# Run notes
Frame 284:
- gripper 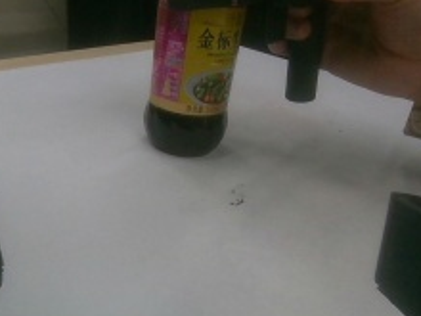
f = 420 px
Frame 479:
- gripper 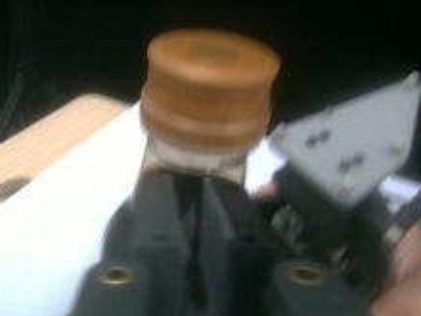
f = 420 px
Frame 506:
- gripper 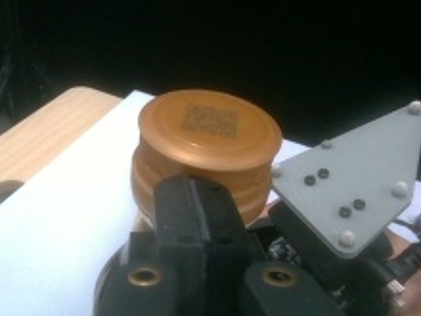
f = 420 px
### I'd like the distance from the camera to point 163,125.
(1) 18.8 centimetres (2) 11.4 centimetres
2

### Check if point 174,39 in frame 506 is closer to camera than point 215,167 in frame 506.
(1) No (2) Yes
1

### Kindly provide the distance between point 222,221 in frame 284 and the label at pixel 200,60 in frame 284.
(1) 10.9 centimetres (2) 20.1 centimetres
1

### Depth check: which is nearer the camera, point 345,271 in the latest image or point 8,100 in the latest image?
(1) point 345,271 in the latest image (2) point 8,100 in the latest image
1

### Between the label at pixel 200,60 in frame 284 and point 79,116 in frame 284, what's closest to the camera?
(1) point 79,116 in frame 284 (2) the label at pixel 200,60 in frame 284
2

